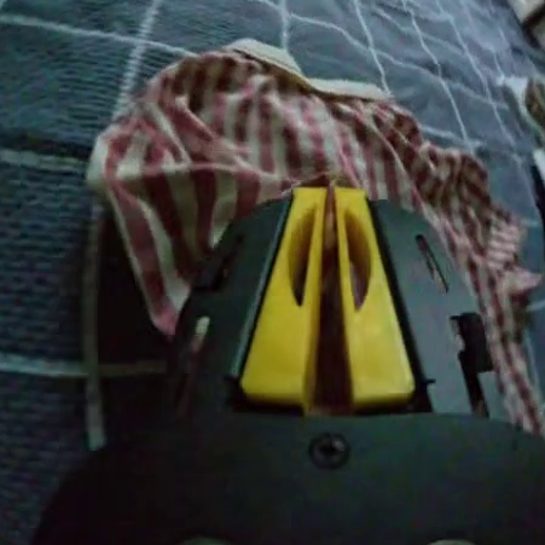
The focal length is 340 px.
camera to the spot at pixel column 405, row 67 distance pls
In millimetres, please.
It's about 594 mm away.
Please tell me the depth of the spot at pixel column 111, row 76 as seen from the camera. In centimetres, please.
Depth: 32.7 cm.
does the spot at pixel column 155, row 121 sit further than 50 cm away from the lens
No.
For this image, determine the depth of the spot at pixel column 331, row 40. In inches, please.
20.1 in, roughly.
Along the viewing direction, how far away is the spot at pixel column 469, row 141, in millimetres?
600 mm from the camera.
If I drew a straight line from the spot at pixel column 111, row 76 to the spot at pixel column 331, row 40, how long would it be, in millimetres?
402 mm
